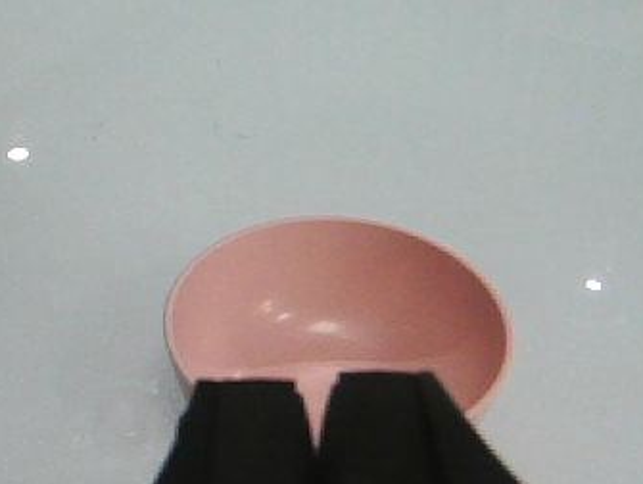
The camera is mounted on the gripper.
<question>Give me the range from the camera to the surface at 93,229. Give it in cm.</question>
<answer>50.6</answer>
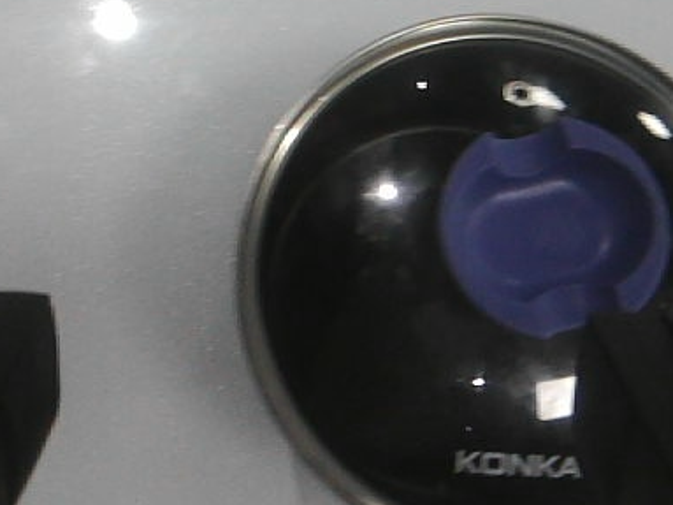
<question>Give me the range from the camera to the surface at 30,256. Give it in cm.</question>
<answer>35.7</answer>
